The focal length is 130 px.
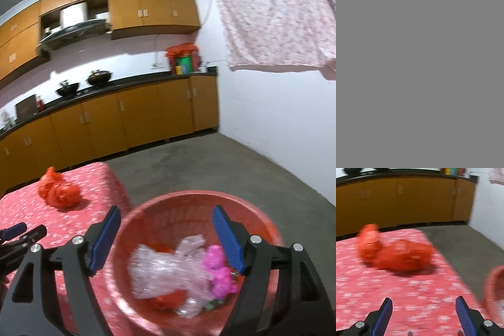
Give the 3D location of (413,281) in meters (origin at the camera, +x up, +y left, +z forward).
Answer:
(-0.057, 0.013, 0.235)

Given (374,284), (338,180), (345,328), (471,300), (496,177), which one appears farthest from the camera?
(338,180)

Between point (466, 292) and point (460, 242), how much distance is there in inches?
51.67

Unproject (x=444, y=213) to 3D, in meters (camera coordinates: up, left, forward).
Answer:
(0.556, -0.347, 1.709)

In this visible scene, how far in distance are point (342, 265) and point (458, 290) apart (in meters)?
0.277

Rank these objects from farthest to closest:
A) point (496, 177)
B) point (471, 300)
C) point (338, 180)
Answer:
point (338, 180) > point (496, 177) > point (471, 300)

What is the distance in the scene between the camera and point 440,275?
253 millimetres

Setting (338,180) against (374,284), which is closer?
(374,284)

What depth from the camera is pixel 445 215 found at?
1.728 m

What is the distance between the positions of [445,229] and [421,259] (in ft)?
5.177

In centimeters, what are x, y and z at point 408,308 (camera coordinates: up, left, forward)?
(-9.0, 2.0, 18.5)

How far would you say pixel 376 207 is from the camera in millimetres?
1380

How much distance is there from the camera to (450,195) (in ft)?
5.132

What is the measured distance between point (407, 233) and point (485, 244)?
4.464 feet

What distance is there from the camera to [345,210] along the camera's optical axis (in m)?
1.246

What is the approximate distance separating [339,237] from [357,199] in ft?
1.815

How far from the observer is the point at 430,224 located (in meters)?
1.830

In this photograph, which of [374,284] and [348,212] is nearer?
[374,284]

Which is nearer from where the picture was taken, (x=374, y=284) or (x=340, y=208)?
(x=374, y=284)

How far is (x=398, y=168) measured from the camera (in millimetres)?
1613

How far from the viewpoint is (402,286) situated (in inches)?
8.86

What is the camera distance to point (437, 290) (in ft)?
0.715

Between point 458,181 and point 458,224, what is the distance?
2.381 ft
